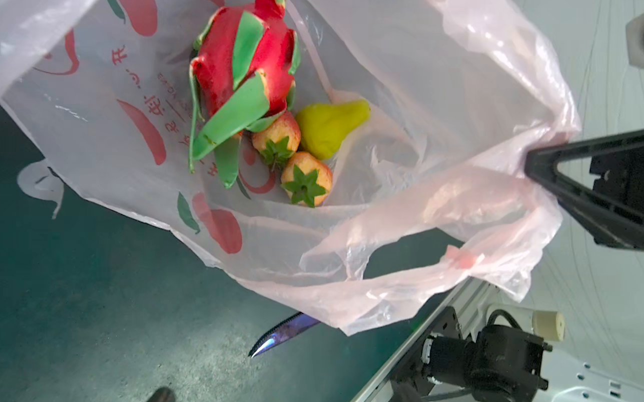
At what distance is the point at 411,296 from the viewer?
190 millimetres

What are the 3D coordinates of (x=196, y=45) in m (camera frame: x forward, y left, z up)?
(0.328, 0.125, 0.143)

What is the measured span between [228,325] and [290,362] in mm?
90

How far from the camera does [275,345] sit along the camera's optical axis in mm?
350

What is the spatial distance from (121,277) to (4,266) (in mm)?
76

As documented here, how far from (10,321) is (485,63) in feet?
1.097

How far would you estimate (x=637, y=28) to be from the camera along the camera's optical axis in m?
0.249

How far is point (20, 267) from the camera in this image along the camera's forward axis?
0.212 metres

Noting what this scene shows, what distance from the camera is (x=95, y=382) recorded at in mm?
231

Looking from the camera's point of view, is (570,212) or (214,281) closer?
(570,212)

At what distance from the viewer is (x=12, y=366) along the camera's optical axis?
0.200 m

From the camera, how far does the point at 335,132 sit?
384 millimetres

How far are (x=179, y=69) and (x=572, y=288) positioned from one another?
75.8 centimetres

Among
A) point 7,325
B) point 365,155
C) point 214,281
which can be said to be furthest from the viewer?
point 365,155

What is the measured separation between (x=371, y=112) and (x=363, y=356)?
0.952 ft

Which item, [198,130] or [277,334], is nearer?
[198,130]

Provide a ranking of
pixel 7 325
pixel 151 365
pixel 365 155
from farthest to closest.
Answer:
pixel 365 155, pixel 151 365, pixel 7 325

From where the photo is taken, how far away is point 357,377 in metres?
0.432

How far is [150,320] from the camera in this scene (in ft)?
0.873

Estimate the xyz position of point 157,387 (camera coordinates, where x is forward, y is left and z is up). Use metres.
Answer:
(0.261, 0.139, -0.147)

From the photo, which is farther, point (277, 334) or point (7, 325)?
point (277, 334)

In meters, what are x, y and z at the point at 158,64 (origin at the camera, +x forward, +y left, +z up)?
(0.305, 0.153, 0.119)

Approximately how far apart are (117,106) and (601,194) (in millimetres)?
341
